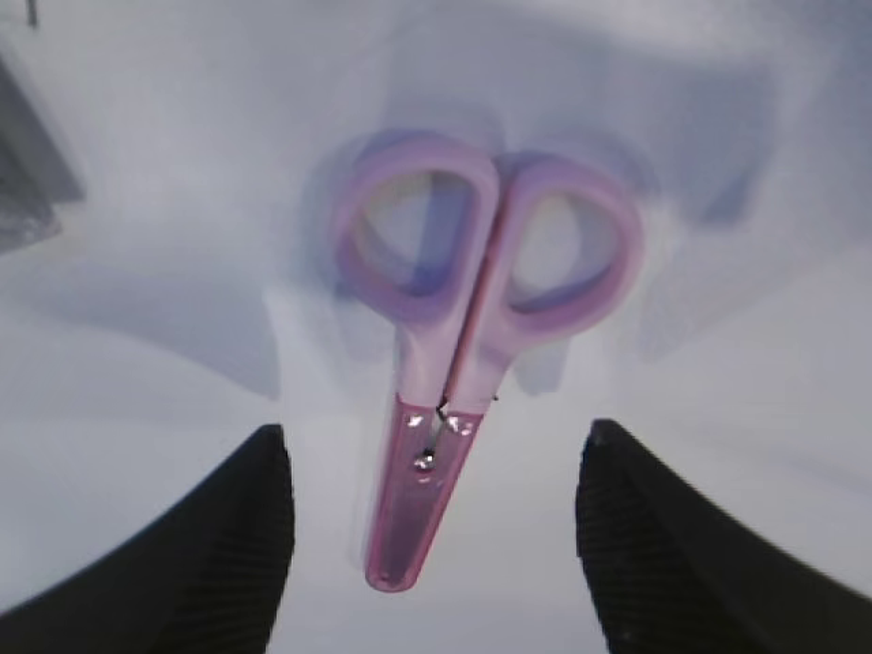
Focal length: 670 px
Give the sideways, vertical and forward/back distances from the fingertips to the scissors. -> To land the fingertips on the scissors, translate the gripper 0.006 m to the right, 0.016 m up and 0.012 m forward.
